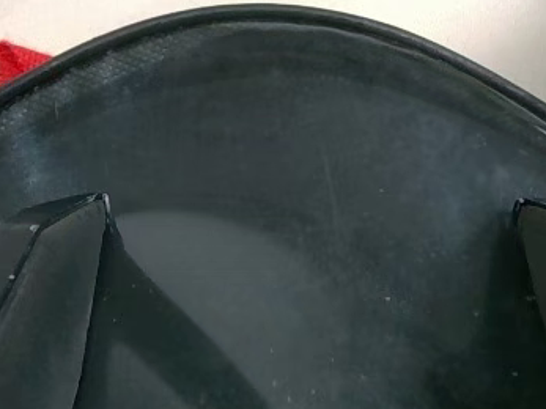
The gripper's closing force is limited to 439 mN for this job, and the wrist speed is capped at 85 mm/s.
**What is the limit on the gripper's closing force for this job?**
439 mN

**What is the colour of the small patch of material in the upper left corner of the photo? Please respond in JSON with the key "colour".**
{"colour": "red"}

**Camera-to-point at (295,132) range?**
Close to 4.5 inches.

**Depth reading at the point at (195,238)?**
Around 4.1 inches.

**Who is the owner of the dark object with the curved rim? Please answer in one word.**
Unknown

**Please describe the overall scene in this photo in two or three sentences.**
A dark, smooth surface with a curved, raised rim fills most of the view, marked by faint scratches and small pale specks. Dark gripper fingers enter from the left and right edges, and a shadow falls beside the left one. Beyond the rim there is a pale surface, with a small patch of vivid material at the upper left.

